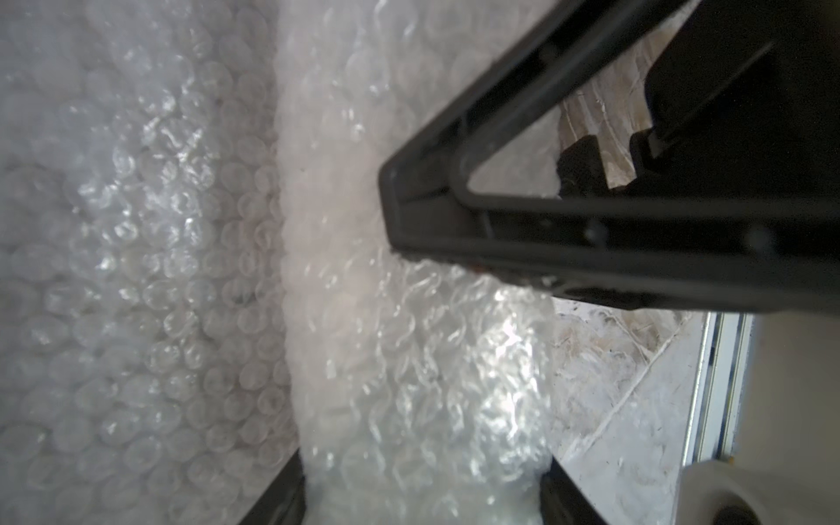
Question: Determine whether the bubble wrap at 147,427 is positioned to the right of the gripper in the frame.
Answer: no

